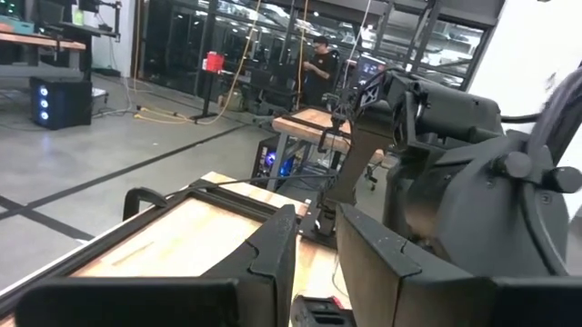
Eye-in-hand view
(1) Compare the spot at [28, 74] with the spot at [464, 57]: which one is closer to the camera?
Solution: spot at [28, 74]
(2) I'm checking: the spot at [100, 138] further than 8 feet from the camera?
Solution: yep
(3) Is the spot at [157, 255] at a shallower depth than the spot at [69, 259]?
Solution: nope
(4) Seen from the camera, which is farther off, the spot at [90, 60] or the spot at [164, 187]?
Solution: spot at [90, 60]
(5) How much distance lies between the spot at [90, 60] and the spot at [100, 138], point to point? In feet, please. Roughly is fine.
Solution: 3
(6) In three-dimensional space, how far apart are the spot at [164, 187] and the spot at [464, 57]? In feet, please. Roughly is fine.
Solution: 13
